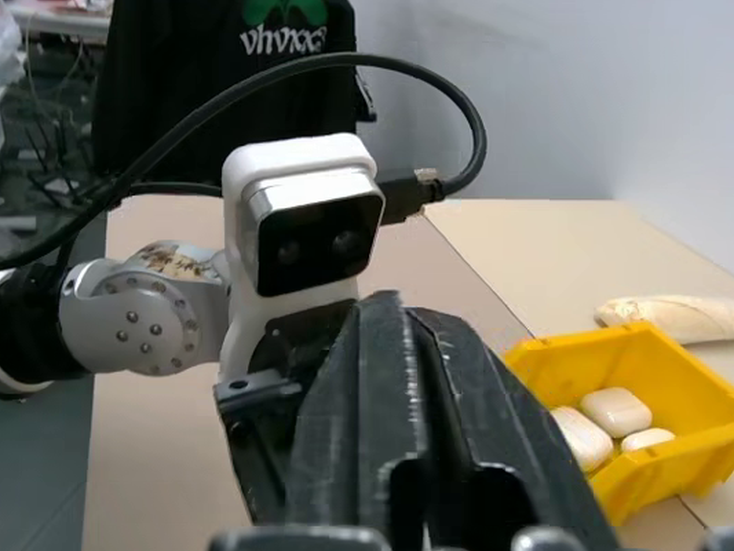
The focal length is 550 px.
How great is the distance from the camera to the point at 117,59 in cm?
91.7

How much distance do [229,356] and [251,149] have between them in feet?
0.261

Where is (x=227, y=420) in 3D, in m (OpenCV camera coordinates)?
(-0.042, 0.044, 0.165)

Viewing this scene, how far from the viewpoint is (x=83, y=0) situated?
4.648ft

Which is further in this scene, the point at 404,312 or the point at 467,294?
the point at 467,294

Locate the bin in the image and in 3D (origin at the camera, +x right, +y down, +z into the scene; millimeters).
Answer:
(647, 365), at (229, 74, 442)

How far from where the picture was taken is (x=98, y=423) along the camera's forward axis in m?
0.361

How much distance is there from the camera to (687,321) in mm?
541

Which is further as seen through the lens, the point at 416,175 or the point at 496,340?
the point at 496,340

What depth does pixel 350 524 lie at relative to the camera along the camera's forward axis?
56mm

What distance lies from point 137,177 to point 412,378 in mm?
201

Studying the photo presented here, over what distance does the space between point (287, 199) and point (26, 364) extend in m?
0.188

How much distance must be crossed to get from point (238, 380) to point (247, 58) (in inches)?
36.00

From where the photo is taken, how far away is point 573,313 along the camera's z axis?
1.875ft

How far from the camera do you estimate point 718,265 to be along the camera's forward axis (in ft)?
2.414

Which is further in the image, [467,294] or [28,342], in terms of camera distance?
[467,294]

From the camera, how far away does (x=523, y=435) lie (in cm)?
6.4

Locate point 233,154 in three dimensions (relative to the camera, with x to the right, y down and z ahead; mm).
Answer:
(-42, -38, 172)
